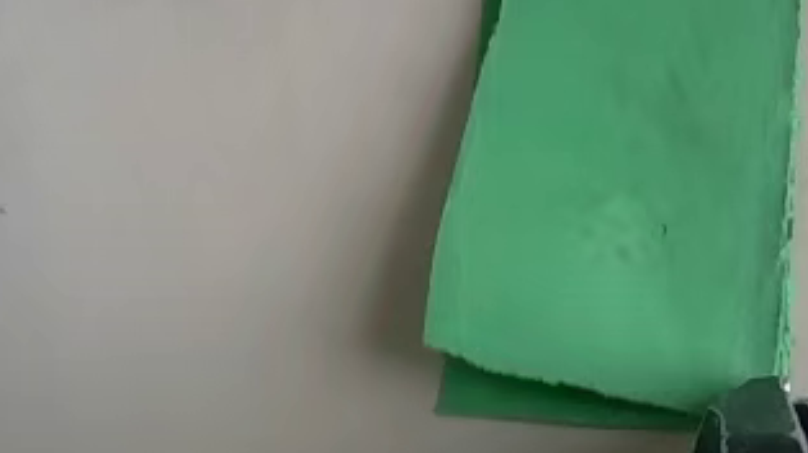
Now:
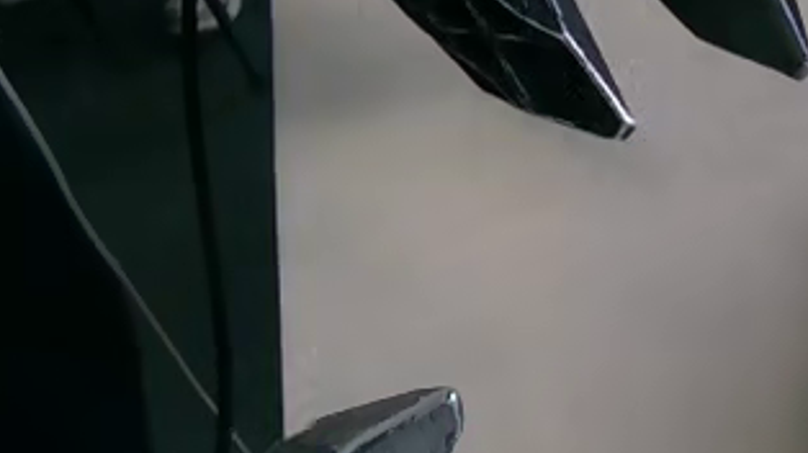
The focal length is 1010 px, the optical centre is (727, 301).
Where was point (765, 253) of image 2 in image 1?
out of view
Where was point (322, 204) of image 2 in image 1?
out of view
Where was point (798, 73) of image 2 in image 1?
out of view
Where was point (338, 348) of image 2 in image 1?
out of view
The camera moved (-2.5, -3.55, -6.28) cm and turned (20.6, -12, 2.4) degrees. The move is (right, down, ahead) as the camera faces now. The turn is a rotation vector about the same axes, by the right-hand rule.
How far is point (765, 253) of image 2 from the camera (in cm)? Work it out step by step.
Same point in image 1: out of view, so can't triangulate
Estimated depth ≈ 24.6 cm
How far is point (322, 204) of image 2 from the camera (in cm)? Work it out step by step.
Same point in image 1: out of view, so can't triangulate
Estimated depth ≈ 26.5 cm
